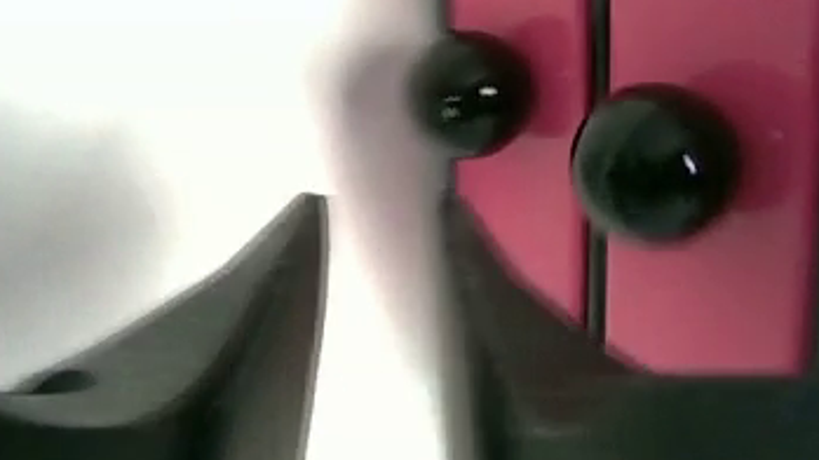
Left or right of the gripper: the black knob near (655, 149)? right
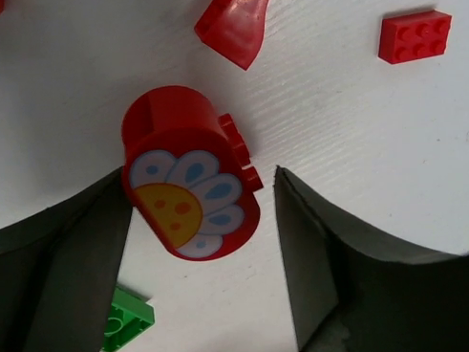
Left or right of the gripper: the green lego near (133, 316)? left
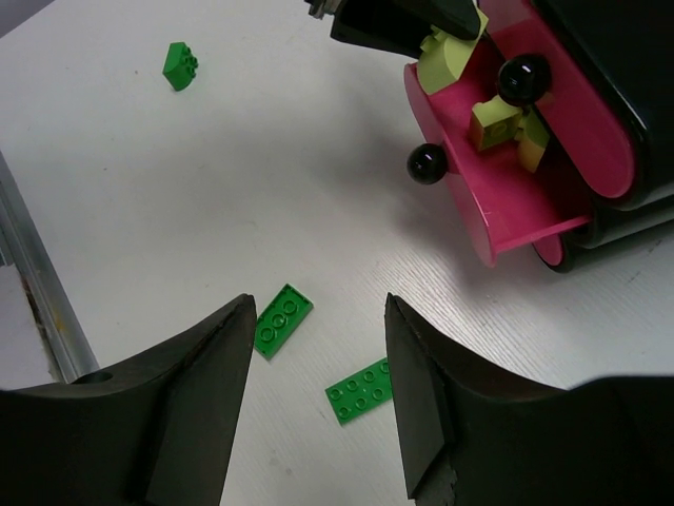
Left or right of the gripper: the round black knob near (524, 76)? right
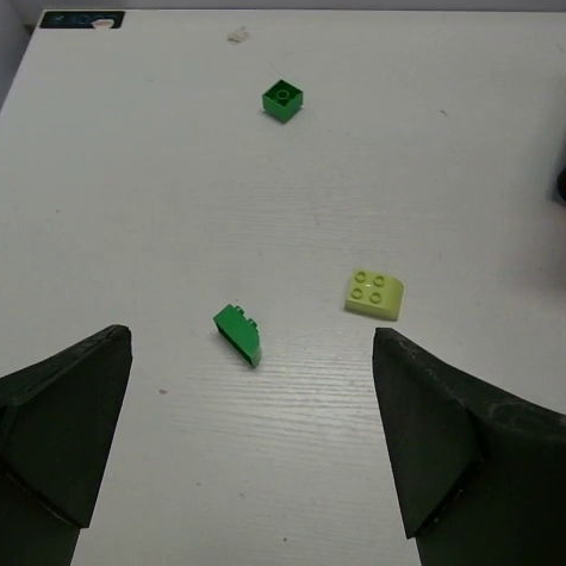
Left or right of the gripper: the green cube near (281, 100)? right
